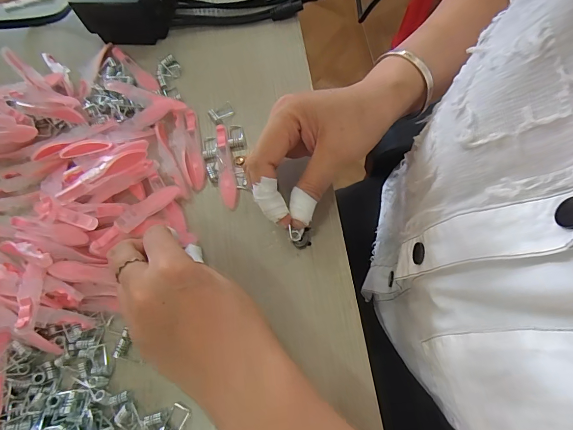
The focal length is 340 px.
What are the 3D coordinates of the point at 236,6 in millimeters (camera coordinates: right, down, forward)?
(-52, -218, 357)

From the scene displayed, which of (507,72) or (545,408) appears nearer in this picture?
(545,408)

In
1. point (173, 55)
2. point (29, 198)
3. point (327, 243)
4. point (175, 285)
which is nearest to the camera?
point (175, 285)

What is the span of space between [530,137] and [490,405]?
12.6 centimetres

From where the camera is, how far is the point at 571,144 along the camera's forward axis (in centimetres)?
15.4

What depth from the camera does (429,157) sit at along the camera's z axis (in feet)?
0.711

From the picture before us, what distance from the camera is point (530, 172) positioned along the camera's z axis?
16.7 cm

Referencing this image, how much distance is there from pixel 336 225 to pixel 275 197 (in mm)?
76

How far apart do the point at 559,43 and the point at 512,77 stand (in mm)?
21

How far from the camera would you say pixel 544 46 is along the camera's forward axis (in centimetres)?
16.0

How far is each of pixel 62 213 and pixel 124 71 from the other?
0.158 m

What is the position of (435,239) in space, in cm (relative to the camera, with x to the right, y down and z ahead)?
(9.0, 1.5, 20.6)

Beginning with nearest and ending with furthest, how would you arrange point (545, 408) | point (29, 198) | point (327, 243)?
point (545, 408)
point (327, 243)
point (29, 198)

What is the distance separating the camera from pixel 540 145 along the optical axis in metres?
0.163

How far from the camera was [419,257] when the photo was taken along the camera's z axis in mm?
221

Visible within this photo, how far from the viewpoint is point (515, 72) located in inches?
6.67

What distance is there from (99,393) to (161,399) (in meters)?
0.042

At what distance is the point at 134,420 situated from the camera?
0.801 feet

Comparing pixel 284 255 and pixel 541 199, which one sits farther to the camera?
pixel 284 255

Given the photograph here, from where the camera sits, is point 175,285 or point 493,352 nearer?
point 493,352

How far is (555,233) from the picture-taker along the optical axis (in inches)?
6.00

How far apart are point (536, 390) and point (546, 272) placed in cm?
4.9

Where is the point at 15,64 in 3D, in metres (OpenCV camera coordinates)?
(-0.258, -0.143, 0.327)
